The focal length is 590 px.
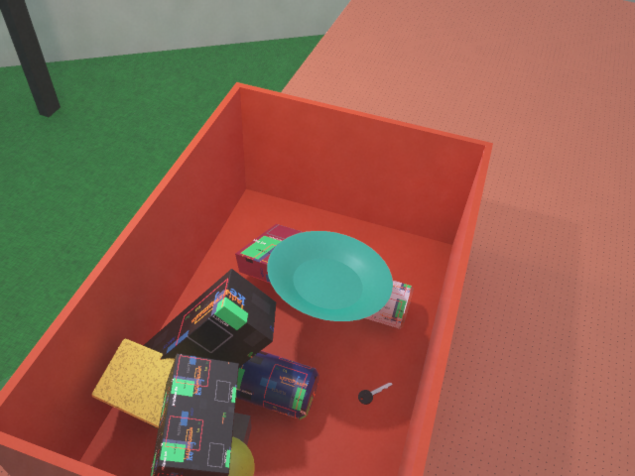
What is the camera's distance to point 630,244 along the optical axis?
1.030m

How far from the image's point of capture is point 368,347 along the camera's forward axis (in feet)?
2.837

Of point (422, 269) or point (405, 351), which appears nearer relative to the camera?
point (405, 351)

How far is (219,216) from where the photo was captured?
98.1cm

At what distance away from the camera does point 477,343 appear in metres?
0.881

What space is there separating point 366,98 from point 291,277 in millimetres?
643

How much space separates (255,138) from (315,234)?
0.250 metres

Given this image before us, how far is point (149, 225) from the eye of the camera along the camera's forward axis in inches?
29.36

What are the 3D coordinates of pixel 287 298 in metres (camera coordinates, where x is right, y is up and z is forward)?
(-0.037, -0.074, 0.715)

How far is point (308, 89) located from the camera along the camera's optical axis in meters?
1.296

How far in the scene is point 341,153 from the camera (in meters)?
0.941

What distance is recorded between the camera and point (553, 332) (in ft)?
2.954

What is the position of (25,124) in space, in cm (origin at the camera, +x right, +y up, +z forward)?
(-127.9, 49.7, 258.3)

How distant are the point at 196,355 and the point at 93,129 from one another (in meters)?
2.167

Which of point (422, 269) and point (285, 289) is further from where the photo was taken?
point (422, 269)

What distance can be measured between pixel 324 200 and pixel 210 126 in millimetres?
265

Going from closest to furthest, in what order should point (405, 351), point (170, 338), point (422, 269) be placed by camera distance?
point (170, 338)
point (405, 351)
point (422, 269)

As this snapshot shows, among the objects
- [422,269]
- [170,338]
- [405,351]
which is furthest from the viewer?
[422,269]

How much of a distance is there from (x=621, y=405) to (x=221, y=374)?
22.58 inches

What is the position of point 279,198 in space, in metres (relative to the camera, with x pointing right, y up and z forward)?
(-0.069, 0.070, 1.062)

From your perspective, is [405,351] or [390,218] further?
[390,218]

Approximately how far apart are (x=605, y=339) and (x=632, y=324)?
2.32 inches

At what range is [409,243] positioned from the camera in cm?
100.4
